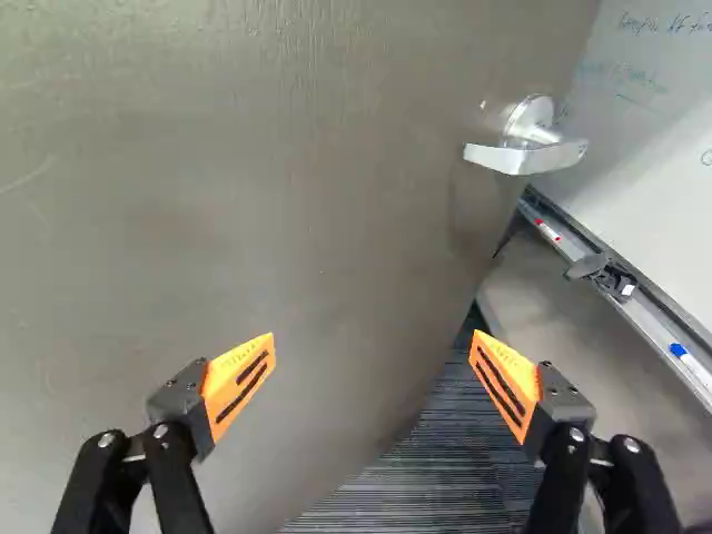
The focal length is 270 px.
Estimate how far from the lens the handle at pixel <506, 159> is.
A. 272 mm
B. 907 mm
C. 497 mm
A
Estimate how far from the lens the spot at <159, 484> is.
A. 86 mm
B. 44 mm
A
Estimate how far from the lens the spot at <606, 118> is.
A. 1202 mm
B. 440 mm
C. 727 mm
C
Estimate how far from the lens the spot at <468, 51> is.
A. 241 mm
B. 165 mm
A
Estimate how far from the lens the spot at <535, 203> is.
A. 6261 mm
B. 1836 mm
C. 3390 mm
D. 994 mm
D
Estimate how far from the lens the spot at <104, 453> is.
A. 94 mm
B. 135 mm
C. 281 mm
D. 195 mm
A
